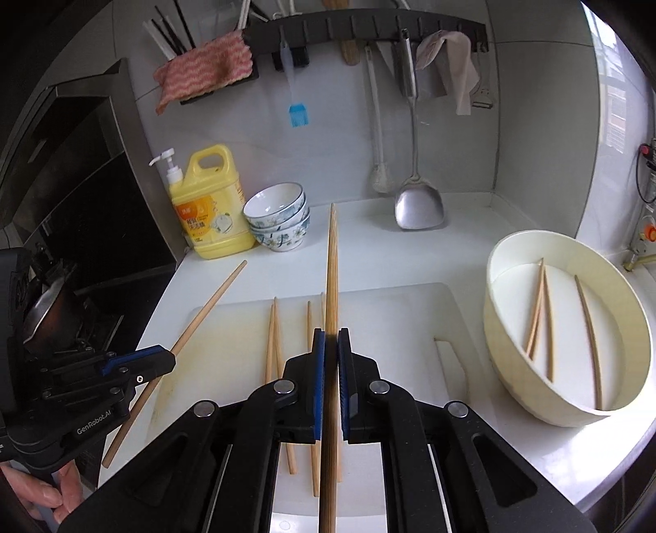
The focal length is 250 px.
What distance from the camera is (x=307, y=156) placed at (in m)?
0.443

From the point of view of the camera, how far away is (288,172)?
1.517 feet

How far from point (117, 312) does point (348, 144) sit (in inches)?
24.32

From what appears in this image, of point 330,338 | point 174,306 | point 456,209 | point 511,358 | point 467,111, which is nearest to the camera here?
point 330,338

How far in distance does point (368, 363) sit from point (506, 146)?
56.2 centimetres

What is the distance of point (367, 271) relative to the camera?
388 millimetres

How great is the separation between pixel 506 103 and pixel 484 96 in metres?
0.091

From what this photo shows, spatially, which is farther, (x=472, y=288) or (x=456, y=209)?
(x=456, y=209)

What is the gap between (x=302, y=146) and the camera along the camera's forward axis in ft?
1.411

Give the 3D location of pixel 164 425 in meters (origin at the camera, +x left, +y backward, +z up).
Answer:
(0.200, -0.219, -0.177)

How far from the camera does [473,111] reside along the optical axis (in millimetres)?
364

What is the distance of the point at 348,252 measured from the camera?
1.417 feet

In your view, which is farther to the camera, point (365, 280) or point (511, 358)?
point (365, 280)

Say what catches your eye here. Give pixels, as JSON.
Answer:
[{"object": "cream bowl", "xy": [547, 393]}]

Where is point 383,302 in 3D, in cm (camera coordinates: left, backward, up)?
(-7.0, -32.1, -3.0)

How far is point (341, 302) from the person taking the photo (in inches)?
13.04

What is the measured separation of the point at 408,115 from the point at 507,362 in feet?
1.423

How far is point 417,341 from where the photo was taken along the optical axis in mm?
269
